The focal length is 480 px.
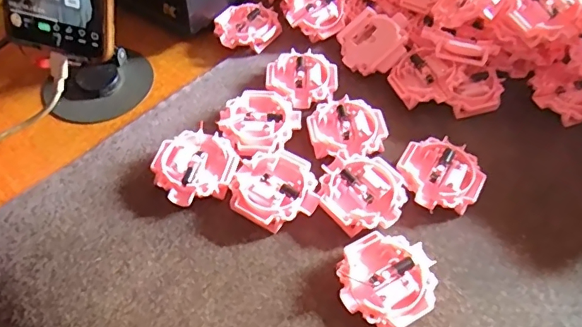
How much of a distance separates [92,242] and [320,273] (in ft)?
0.453

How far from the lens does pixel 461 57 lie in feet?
1.127

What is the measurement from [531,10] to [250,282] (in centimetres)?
26.7

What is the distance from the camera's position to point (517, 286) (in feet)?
0.910

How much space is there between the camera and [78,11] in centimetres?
29.9

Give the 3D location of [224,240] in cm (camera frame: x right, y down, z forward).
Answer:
(-4.1, 4.7, 29.0)

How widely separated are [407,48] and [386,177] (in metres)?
0.122

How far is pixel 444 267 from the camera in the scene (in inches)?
11.08

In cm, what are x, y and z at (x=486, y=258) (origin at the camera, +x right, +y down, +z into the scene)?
(11.8, 5.7, 28.7)

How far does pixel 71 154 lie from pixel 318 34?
21.0cm

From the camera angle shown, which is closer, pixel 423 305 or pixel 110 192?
pixel 423 305

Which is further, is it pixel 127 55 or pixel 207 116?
pixel 127 55

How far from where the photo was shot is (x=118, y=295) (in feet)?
0.879

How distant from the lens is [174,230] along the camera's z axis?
0.294m

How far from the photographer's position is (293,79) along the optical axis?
1.169ft

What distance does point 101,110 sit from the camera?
35.9 cm

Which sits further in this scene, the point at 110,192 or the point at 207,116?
the point at 207,116

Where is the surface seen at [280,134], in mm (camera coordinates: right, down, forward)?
(-7, -19, 323)

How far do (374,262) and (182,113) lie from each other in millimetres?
177

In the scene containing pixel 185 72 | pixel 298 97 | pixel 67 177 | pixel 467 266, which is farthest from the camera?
pixel 185 72

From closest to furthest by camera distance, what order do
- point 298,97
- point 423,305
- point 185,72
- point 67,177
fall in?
1. point 423,305
2. point 67,177
3. point 298,97
4. point 185,72

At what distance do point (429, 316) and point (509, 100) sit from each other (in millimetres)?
186

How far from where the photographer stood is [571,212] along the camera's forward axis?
0.309m
